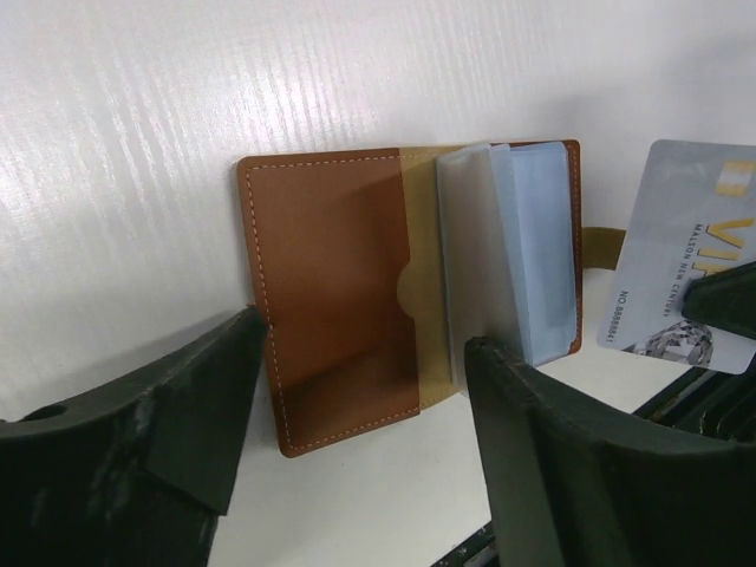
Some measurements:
Suppose the pale blue credit card @ [691, 230] slid a tiny bit right within the picture. Would its on-screen distance from the brown leather wallet grow?
(1) yes
(2) no

(1)

For someone standing across from the camera and looking straight back at it, is the pale blue credit card @ [691, 230] to the left or right of the brown leather wallet?
(1) left
(2) right

(1)

